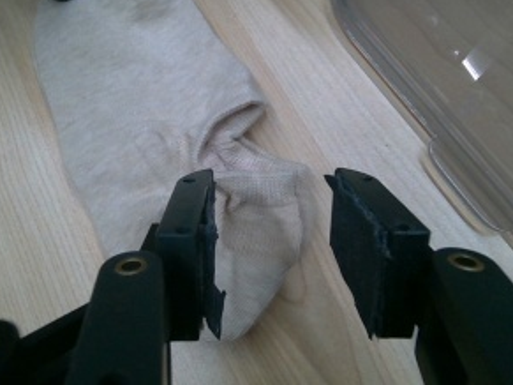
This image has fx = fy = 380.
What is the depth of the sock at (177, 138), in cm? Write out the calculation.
Physical size ≈ 8.8 cm
Edges: (78, 197), (259, 90)
Size in pixels = √((259 - 78)² + (197 - 90)²) = 210 px
Depth = focal length × physical size / size in pixels = 380 × 8.8 / 210 = 15.9 cm
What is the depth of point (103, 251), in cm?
15.3
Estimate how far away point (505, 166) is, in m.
0.152
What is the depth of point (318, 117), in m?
0.166
